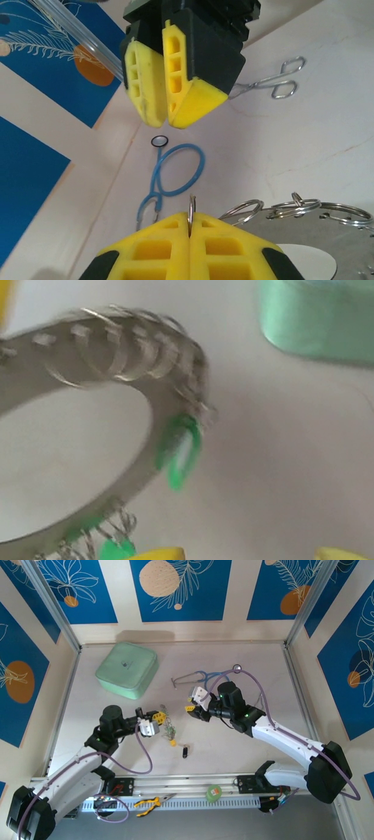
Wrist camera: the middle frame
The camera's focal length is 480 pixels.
**Question:** Does the spot at x=361, y=290 or the spot at x=373, y=370 sit farther from the camera?
A. the spot at x=373, y=370
B. the spot at x=361, y=290
**Answer:** A

**Question:** Can you estimate how far the spot at x=182, y=303 is from the spot at x=361, y=290?
A. 0.167m
B. 0.342m
C. 0.117m
D. 0.239m
**Answer:** A

**Question:** Tell me the distance between the spot at x=342, y=312 and the spot at x=310, y=371.
A. 0.061m
B. 0.029m
**Answer:** A

**Question:** What's the straight distance from the spot at x=154, y=521 over to the spot at x=215, y=281?
A. 0.692m
B. 0.420m
C. 0.255m
**Answer:** C

**Question:** Which is closer to the camera if you compare the spot at x=154, y=521 and the spot at x=310, y=371?
A. the spot at x=310, y=371
B. the spot at x=154, y=521
**Answer:** B

